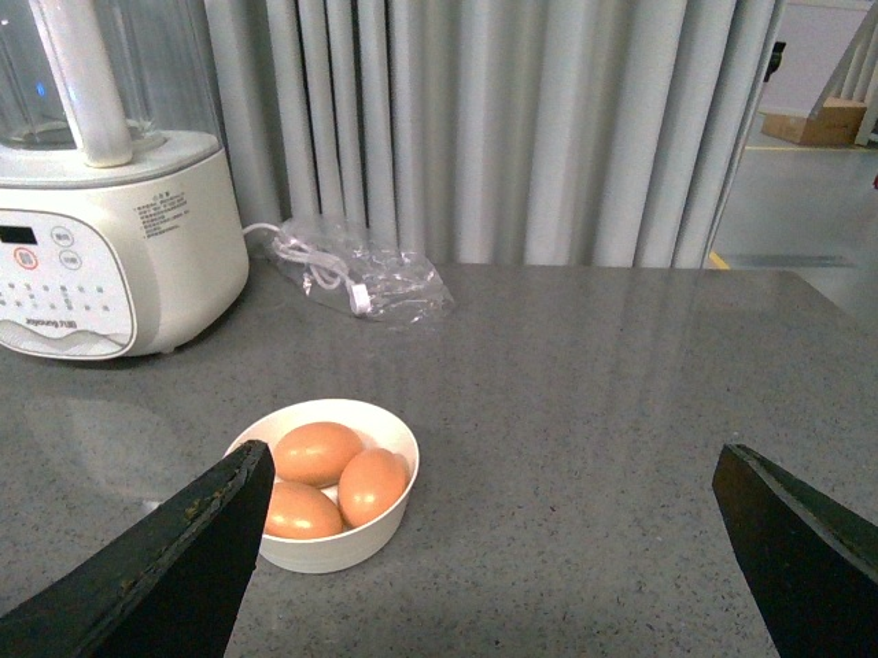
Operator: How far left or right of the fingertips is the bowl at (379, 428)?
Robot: 5.0 cm left.
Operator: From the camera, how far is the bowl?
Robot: 37.8 cm.
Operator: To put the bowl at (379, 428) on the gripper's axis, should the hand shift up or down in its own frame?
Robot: Down.
